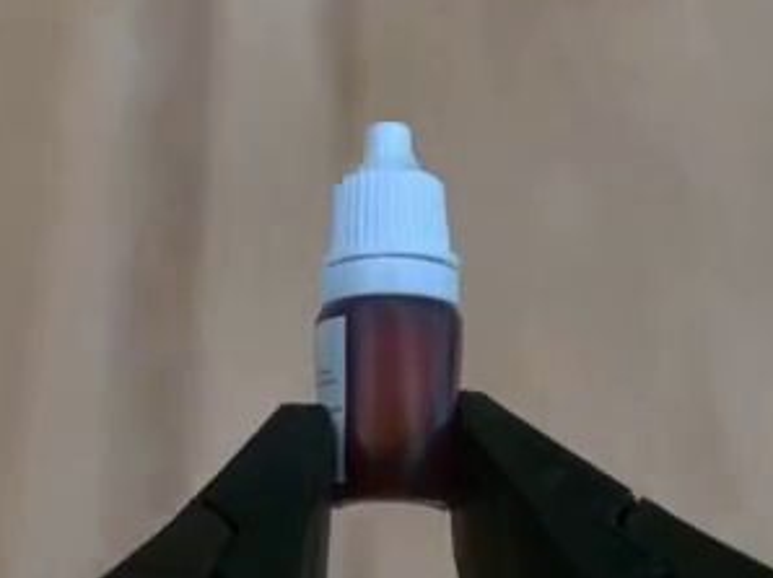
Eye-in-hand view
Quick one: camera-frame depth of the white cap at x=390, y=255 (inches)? About 3.8 in
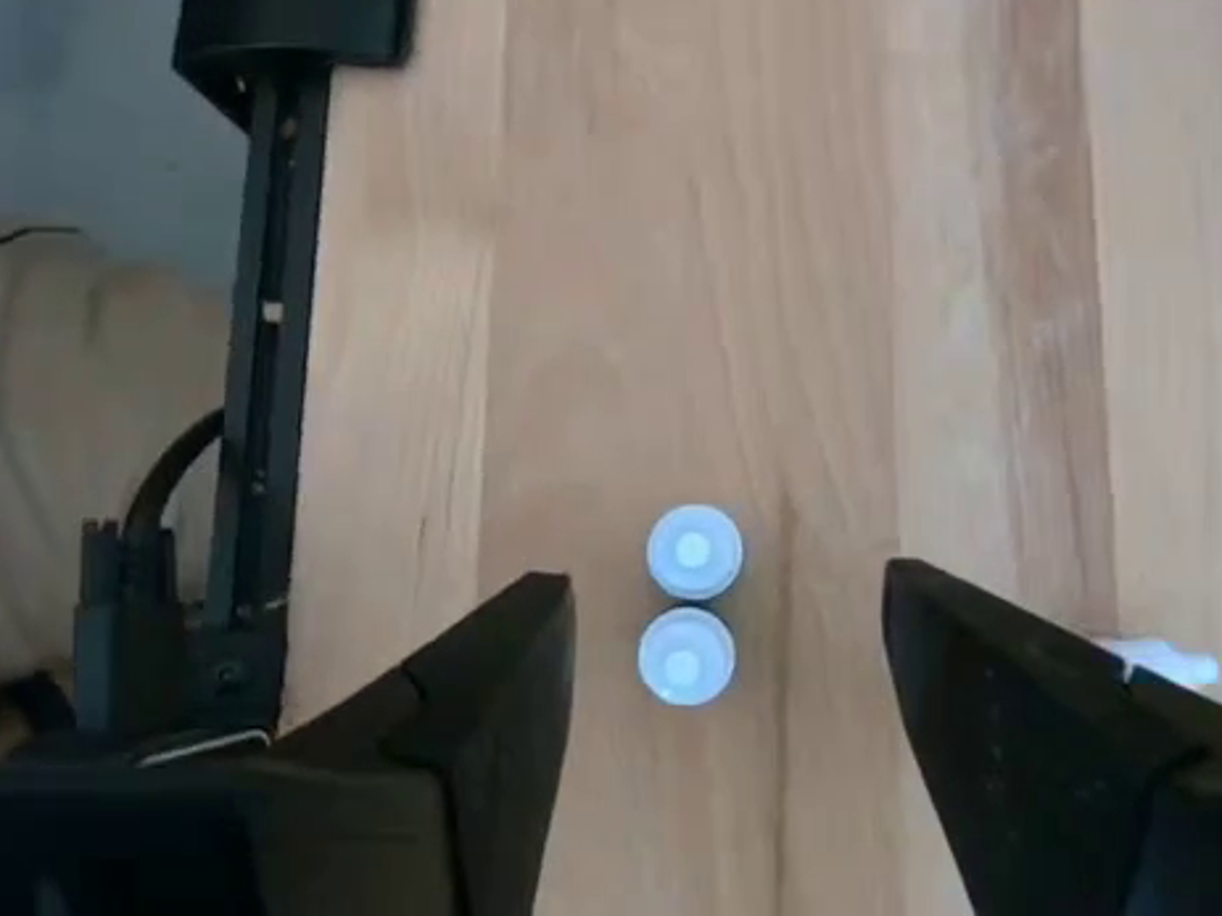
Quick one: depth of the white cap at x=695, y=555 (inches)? About 5.8 in
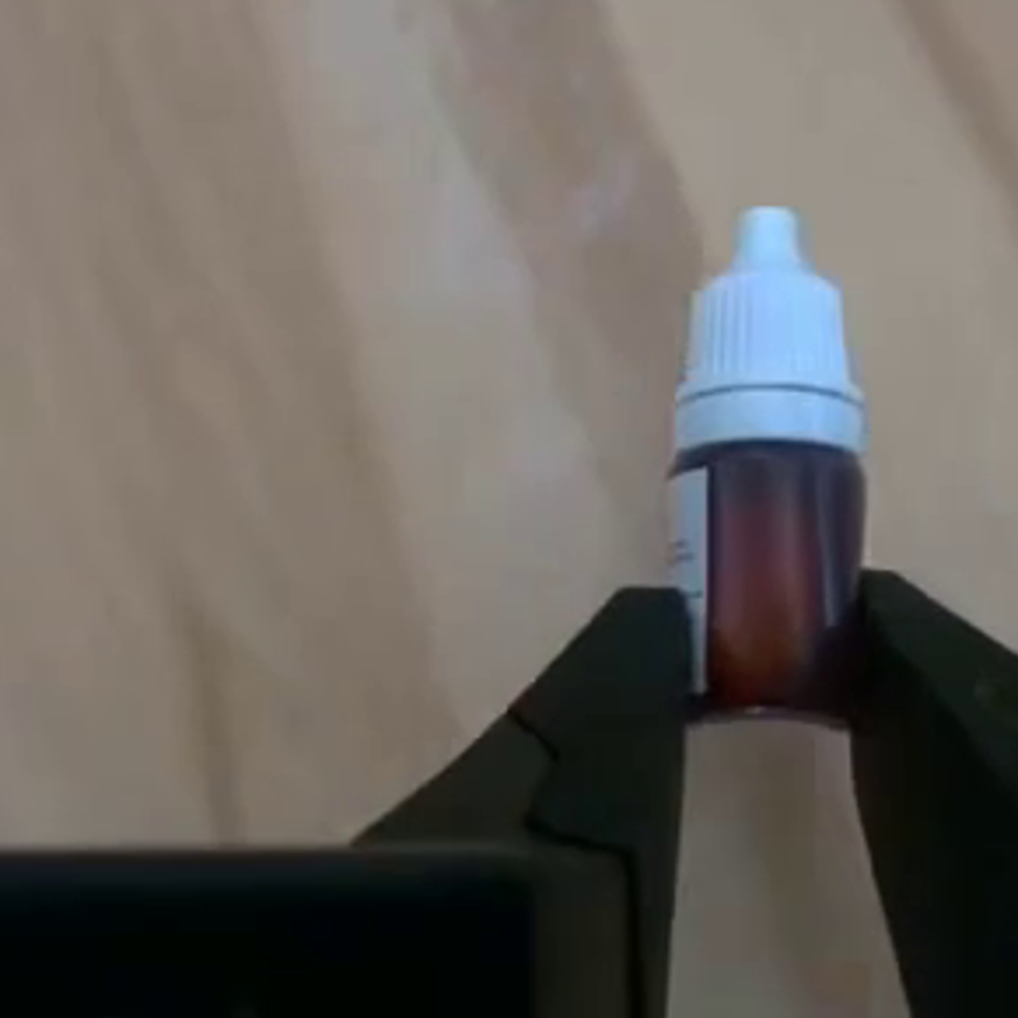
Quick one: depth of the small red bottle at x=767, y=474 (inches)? About 3.7 in
